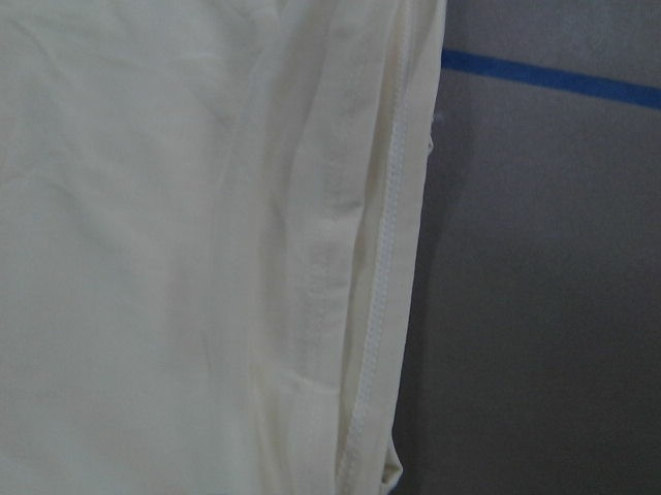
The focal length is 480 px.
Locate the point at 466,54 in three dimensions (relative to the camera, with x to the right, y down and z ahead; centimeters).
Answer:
(6.7, -9.6, 23.9)

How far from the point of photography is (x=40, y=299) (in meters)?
0.244

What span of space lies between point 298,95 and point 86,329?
0.158m

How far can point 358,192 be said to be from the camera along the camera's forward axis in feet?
0.760

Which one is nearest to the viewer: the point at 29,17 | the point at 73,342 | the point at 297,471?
the point at 297,471

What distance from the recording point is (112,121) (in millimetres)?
249

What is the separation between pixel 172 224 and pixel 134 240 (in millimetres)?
21

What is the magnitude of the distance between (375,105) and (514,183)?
0.076 m

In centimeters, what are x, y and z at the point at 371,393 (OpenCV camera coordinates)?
(1.8, 6.8, 22.1)

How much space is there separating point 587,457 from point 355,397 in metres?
0.105

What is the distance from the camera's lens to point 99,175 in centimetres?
24.7

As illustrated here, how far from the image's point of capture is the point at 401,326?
22.3 cm

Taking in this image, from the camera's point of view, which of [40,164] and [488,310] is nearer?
[488,310]

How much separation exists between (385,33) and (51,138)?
0.182m

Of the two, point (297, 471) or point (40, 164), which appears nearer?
point (297, 471)

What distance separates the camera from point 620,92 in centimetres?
22.8

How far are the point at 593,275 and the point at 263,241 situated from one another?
15.5 cm

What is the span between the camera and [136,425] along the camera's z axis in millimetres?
230

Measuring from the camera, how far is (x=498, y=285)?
8.82 inches

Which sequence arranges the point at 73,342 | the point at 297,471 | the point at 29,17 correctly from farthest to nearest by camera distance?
the point at 29,17, the point at 73,342, the point at 297,471

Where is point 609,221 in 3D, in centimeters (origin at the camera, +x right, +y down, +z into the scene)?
(13.0, -1.2, 22.2)

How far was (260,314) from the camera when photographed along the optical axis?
22.7cm

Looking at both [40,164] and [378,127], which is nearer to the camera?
[378,127]
